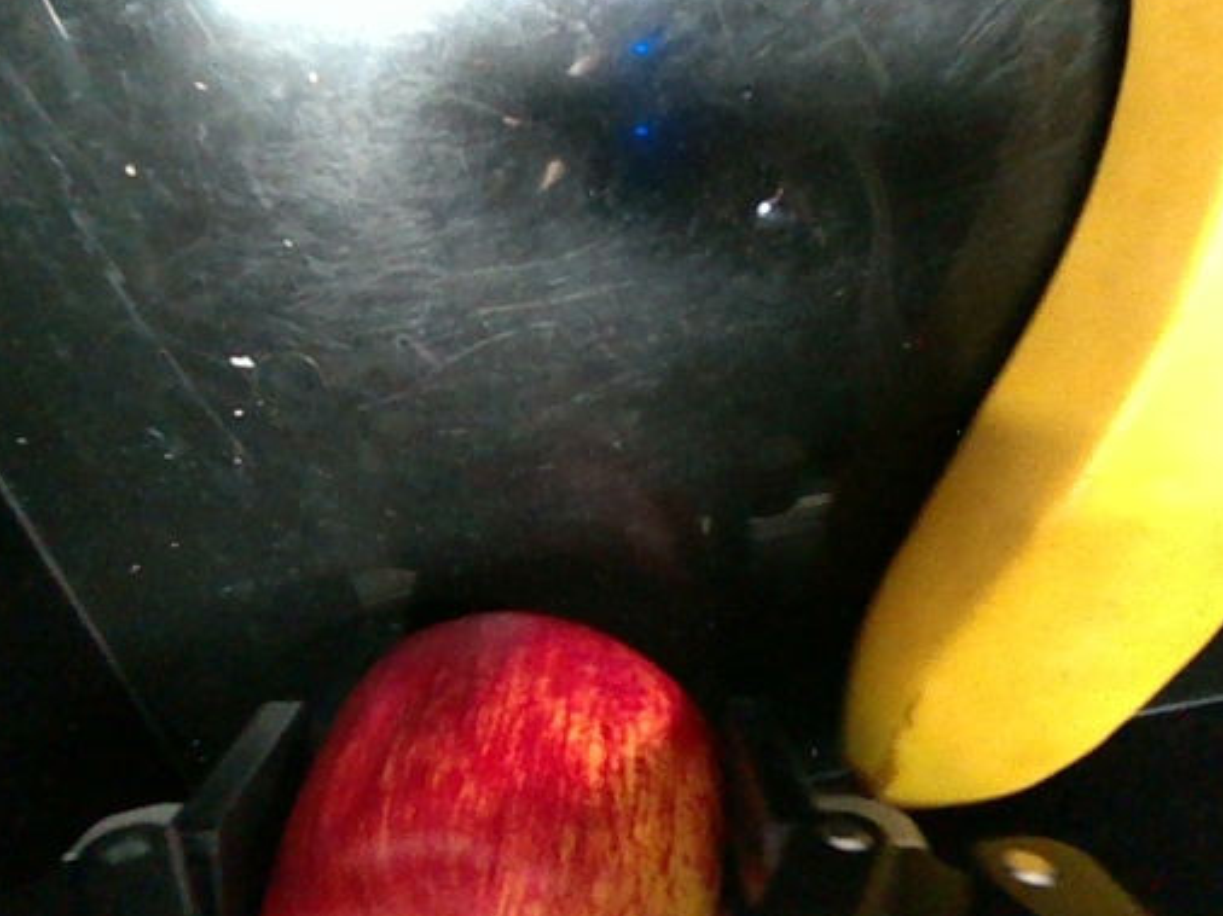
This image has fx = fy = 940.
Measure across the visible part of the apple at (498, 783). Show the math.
Real size: about 6.1 cm
Edges: (305, 783), (719, 783)
Size in the image = 719 - 305 = 414 px
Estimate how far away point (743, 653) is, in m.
0.175
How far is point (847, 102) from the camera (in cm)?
13.6
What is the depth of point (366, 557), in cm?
17.3
